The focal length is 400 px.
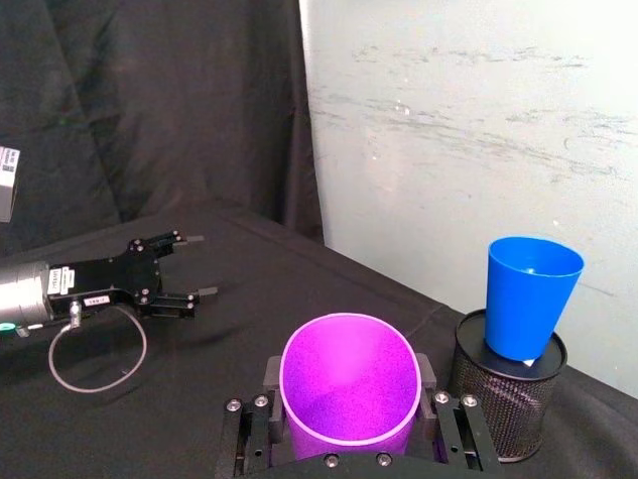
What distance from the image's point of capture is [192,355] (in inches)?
17.88

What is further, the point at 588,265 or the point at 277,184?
the point at 277,184

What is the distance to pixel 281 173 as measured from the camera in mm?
1024

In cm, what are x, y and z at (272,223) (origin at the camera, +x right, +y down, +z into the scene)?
(-9.0, -3.1, 77.3)

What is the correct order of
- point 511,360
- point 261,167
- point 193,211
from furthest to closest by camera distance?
point 261,167 → point 193,211 → point 511,360

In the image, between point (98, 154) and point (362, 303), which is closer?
point (362, 303)

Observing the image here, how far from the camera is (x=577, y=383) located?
0.399 meters

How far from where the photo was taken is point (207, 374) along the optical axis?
0.428 m

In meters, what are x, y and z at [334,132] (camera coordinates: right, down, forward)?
(0.038, -0.267, 0.992)

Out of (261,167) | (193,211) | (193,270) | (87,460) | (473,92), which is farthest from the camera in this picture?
(261,167)

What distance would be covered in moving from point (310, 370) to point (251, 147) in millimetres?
826

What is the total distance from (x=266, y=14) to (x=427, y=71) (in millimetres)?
373

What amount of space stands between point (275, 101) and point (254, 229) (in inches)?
14.19

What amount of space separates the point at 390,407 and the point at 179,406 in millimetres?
295

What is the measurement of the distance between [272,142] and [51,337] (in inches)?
25.11

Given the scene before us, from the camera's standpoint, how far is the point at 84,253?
691 mm

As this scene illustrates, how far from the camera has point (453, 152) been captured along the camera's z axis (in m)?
0.752

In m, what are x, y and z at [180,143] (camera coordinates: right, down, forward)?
(-0.291, -0.202, 0.834)

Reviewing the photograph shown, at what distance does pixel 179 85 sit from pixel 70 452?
669mm

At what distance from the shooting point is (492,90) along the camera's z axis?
65.7 cm

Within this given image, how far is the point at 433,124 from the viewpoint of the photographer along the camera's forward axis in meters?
0.766

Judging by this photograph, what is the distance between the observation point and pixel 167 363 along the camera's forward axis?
44.3 cm

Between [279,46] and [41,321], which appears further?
[279,46]
